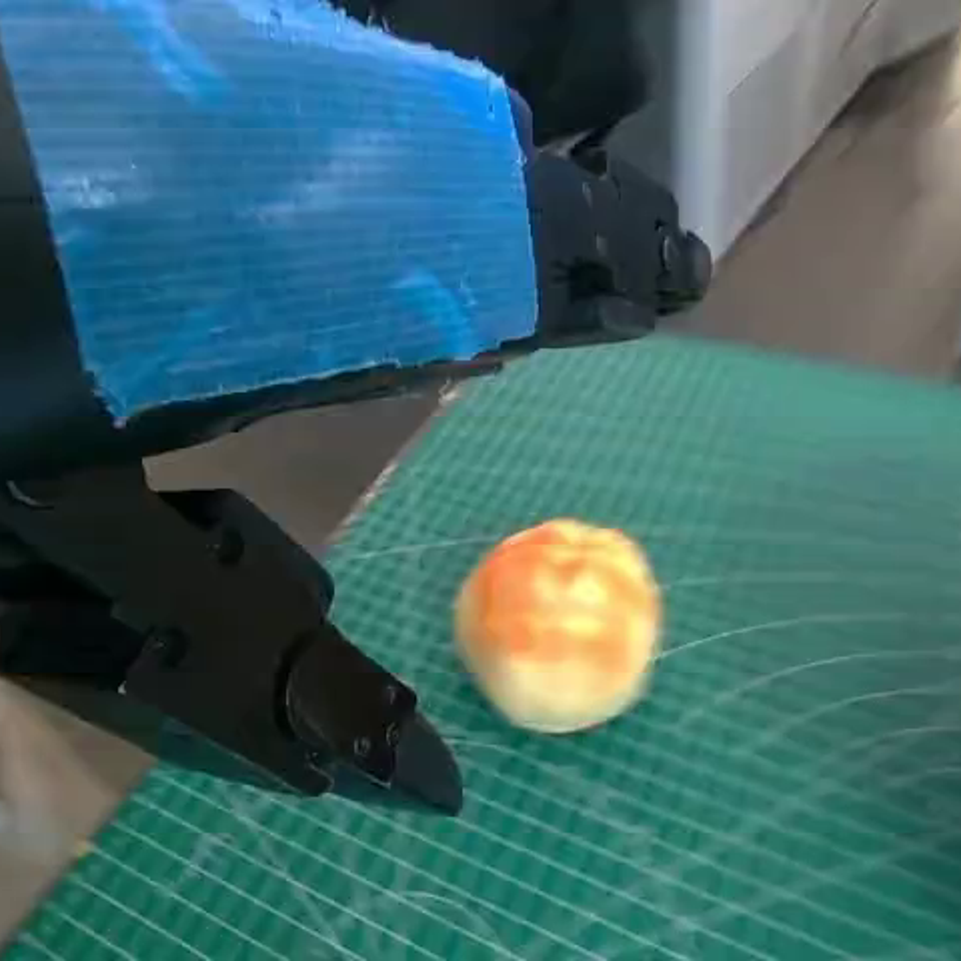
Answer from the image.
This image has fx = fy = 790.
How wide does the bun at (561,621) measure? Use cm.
approx. 7.5 cm
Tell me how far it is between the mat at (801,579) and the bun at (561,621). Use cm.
approx. 11.6 cm
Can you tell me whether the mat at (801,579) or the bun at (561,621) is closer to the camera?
the bun
